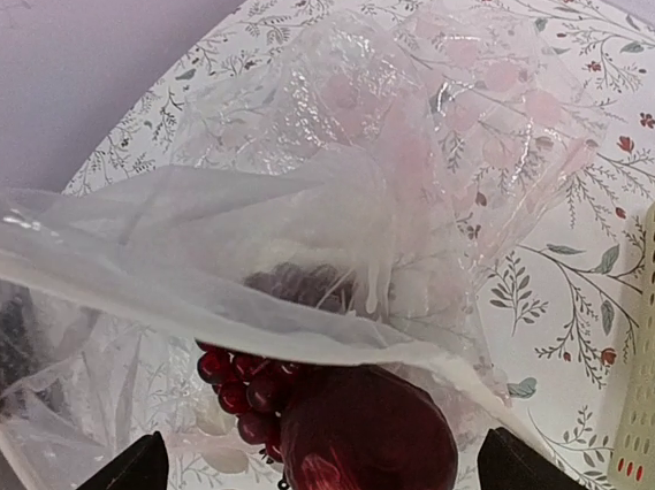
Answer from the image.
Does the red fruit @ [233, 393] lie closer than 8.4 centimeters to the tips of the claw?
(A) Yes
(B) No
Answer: (B) No
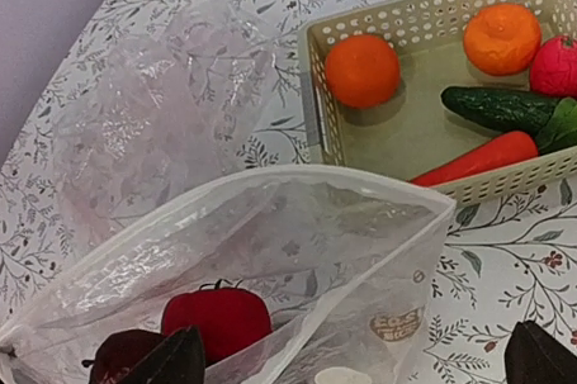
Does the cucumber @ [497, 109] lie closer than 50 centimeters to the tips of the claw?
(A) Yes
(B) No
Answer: (A) Yes
